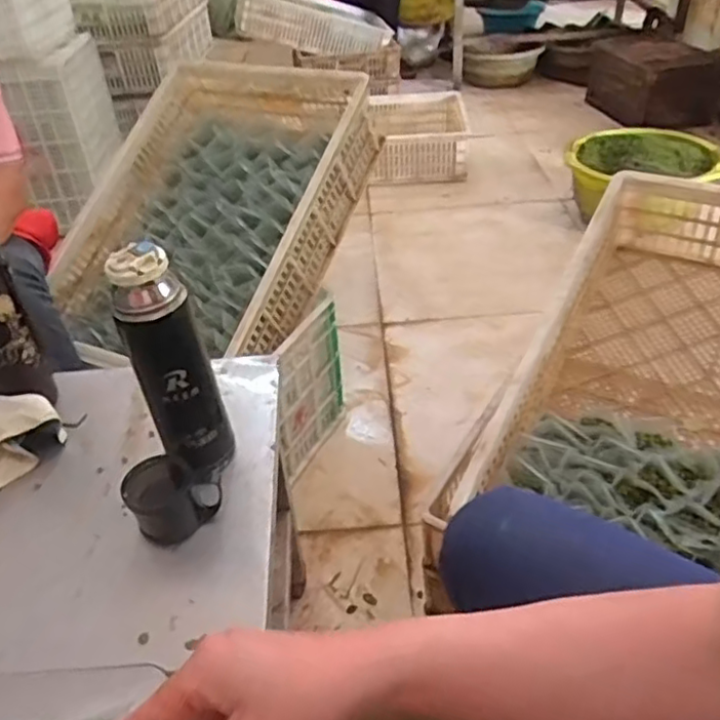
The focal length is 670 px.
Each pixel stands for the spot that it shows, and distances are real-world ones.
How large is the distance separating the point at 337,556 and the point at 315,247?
0.54 meters

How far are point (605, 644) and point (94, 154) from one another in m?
2.10

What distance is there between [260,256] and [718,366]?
76.0 cm

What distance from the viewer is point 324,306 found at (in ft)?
3.95

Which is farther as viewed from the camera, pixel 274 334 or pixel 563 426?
pixel 274 334

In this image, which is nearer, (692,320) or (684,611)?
(684,611)

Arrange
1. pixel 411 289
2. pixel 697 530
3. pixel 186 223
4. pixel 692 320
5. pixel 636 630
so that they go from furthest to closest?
pixel 411 289 → pixel 186 223 → pixel 692 320 → pixel 697 530 → pixel 636 630

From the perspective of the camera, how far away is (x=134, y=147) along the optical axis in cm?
133.3

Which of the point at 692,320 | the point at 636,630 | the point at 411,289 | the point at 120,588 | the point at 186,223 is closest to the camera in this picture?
the point at 636,630

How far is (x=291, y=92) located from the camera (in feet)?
4.39

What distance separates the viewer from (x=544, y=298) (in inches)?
68.57

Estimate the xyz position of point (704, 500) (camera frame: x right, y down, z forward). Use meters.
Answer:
(0.419, 0.171, 0.811)

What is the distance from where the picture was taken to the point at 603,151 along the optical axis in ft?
6.63

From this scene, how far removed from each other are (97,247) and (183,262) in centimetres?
25.1

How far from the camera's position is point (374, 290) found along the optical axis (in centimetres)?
187.8

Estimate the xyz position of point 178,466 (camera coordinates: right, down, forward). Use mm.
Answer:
(-168, 99, 619)

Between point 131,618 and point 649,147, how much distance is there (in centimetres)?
200.6

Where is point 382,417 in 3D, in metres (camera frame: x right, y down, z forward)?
(0.046, 0.121, 1.390)

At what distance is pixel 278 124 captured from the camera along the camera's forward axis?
140.6 cm

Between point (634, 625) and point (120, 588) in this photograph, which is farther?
point (120, 588)

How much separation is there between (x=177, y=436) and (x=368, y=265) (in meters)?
1.38

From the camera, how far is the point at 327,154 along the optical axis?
119.8 centimetres

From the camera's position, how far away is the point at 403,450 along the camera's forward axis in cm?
131.4
